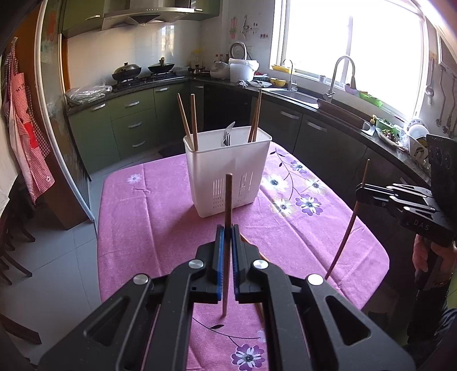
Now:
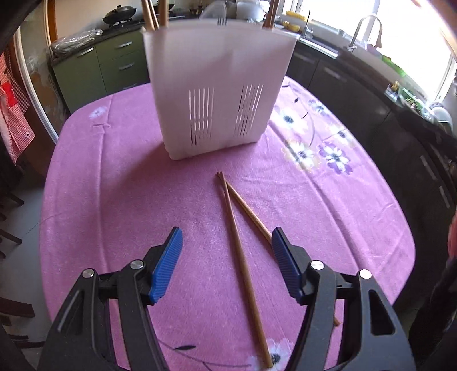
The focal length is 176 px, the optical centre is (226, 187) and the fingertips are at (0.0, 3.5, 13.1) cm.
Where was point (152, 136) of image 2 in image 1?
[184, 201]
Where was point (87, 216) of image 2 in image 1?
[145, 252]
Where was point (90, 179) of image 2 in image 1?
[143, 229]
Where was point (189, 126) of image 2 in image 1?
[213, 199]
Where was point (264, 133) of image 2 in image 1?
[257, 196]
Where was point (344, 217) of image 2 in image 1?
[314, 243]
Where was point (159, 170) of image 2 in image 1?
[193, 224]
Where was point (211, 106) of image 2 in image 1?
[224, 187]
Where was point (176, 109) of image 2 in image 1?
[206, 191]
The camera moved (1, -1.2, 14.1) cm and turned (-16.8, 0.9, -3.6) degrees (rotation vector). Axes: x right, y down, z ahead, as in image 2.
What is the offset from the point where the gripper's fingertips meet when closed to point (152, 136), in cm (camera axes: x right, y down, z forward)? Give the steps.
In image 1: (184, 201)
Lens distortion: too large to triangulate
Depth by eye ≈ 23.4 cm
Right of the camera ≈ -10.9 cm
Down from the camera ≈ -7.5 cm
Offset = (right, down, depth) − fingertips = (-10.9, -7.5, 23.4) − (0.0, 3.5, 13.1) = (-10.9, -11.0, 10.3) cm
If I closed now, would that point be between the fingertips? no
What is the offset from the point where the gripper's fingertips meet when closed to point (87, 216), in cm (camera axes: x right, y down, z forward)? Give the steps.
In image 1: (145, 252)
Lens distortion: too large to triangulate
Depth by eye ≈ 16.1 cm
Right of the camera ≈ -16.8 cm
Down from the camera ≈ 3.6 cm
Offset = (right, down, depth) − fingertips = (-16.8, 3.6, 16.1) − (0.0, 3.5, 13.1) = (-16.8, 0.1, 3.0) cm
If I closed now, would that point be between the fingertips? no
